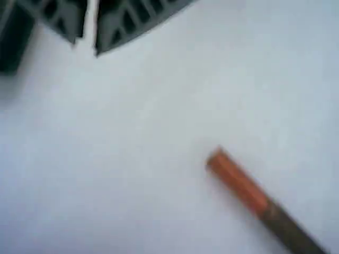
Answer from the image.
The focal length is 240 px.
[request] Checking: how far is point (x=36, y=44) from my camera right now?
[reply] Approximately 20.5cm.
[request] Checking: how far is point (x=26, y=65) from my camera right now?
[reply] Approximately 20.8cm.
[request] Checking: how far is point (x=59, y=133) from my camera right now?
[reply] Approximately 21.7cm.
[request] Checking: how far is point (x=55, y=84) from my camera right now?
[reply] Approximately 21.1cm.
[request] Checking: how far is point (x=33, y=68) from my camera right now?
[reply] Approximately 20.8cm.
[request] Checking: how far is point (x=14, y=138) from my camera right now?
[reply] Approximately 21.7cm.
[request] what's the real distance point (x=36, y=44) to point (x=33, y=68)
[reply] Approximately 2.0cm.
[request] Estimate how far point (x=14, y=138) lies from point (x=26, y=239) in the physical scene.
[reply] Approximately 10.1cm.
